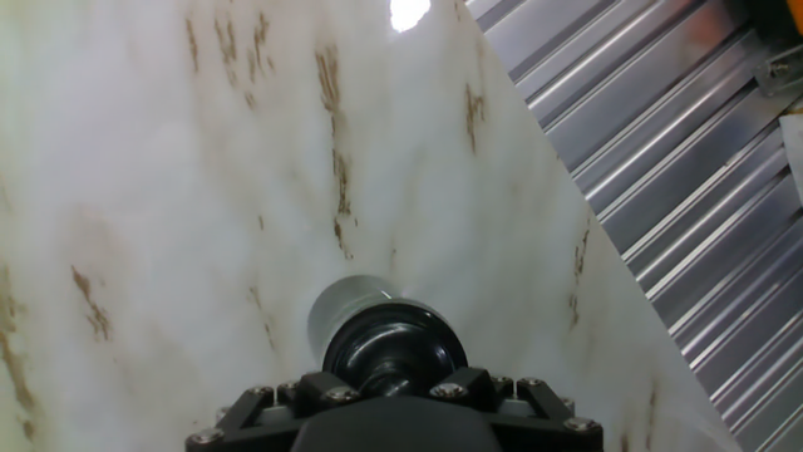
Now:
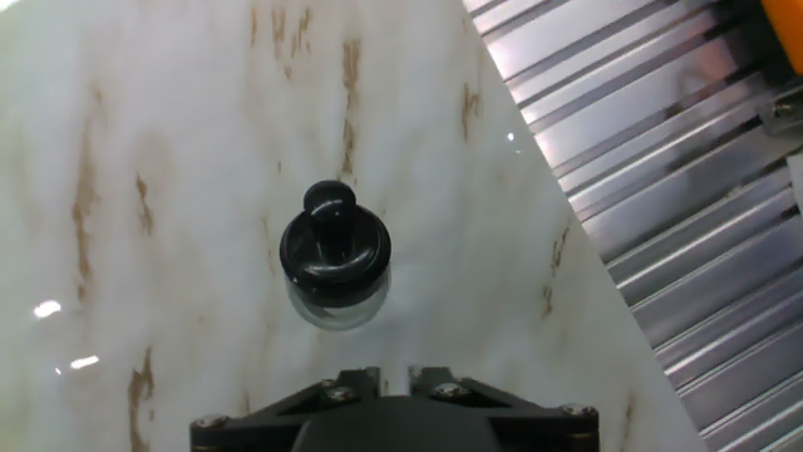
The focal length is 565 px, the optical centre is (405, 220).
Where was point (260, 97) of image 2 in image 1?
[219, 138]
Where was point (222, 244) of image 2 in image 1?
[206, 329]
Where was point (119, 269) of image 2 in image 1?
[76, 389]
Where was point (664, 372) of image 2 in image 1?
[681, 352]
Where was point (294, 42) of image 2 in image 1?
[251, 60]
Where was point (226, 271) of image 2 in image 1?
[217, 360]
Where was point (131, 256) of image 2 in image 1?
[88, 371]
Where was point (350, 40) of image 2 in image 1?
[323, 49]
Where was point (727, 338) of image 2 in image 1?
[733, 305]
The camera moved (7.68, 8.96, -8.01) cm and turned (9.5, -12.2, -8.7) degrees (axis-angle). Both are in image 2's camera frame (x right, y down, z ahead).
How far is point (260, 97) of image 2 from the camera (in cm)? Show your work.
Match in image 1: (219, 138)
Lens distortion: small
Corrected for the turn = (219, 138) rotated by (-9.5, 12.2, 8.7) degrees = (353, 217)
Disparity in y = 217 - 97 = 120 px
Pixels from centre = 217 - 220 = -3 px
Depth = (focal length * move down - pixels from centre * move ahead) / disparity = (565 * 8.96 - (-3) * (-8.01)) / 120 = (5062.4 - 24.03) / 120 = 5038.37 / 120 = 42.0 cm
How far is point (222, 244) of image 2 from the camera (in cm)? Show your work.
Match in image 1: (206, 329)
Lens distortion: small
Corrected for the turn = (206, 329) rotated by (-9.5, 12.2, 8.7) degrees = (307, 399)
Disparity in y = 399 - 244 = 155 px
Pixels from centre = 399 - 220 = 179 px
Depth = (focal length * move down - pixels from centre * move ahead) / disparity = (565 * 8.96 - 179 * (-8.01)) / 155 = (5062.4 - (-1433.79)) / 155 = 6496.19 / 155 = 41.9 cm
